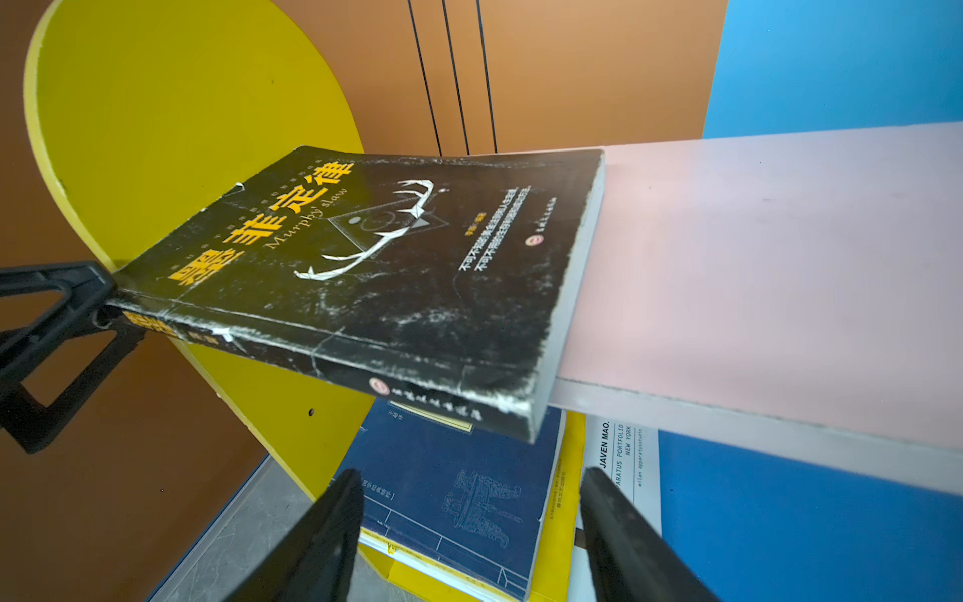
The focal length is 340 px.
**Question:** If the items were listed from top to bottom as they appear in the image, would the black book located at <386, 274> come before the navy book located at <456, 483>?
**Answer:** yes

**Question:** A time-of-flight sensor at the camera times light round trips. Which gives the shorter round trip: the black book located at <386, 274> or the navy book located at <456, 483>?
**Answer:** the black book

